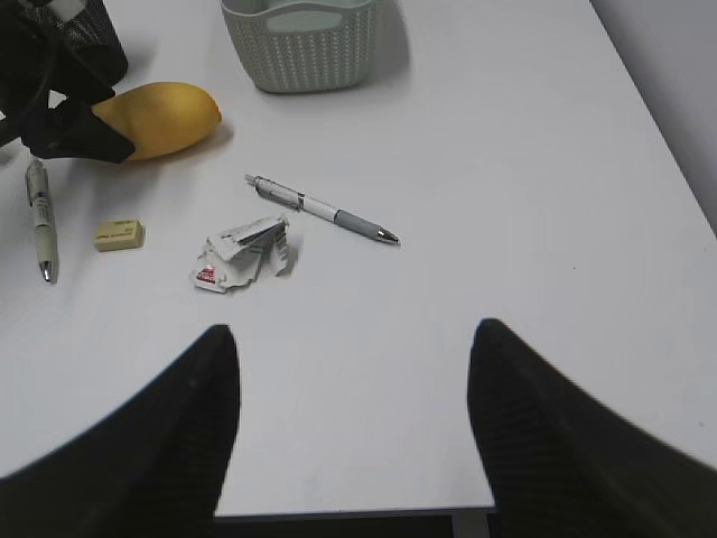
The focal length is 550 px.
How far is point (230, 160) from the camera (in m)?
0.49
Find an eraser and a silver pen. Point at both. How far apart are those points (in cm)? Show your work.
Eraser: pixel (118, 234), depth ≈ 42.7 cm
Silver pen: pixel (270, 189), depth ≈ 45.3 cm
Offset in the image plane ≈ 11.9 cm
Depth offset = 45.3 - 42.7 = 2.6 cm
Straight-line distance = √(offset in the image plane² + depth offset²) = √(11.9² + 2.6²) = 12.2 cm
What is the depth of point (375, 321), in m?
0.38
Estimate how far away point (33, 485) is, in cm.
6.5
